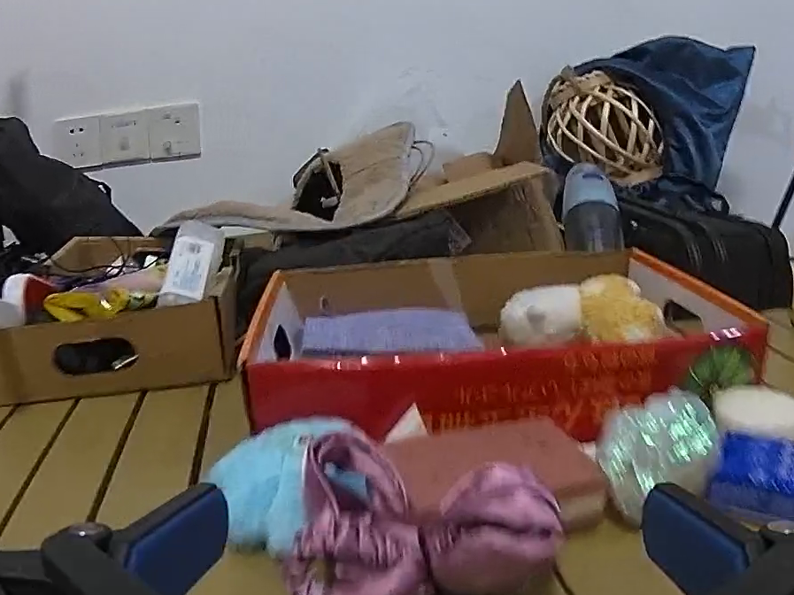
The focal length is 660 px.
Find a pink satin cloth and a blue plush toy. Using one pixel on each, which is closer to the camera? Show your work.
Pink satin cloth: at (359, 561), depth ≈ 24.8 cm
Blue plush toy: at (261, 473), depth ≈ 31.1 cm
Depths: 24.8 < 31.1
Answer: pink satin cloth
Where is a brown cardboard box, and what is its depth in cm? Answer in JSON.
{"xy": [182, 345], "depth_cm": 49.3}
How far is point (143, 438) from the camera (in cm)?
41.8
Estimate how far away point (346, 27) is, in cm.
99.5
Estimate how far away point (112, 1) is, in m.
0.895
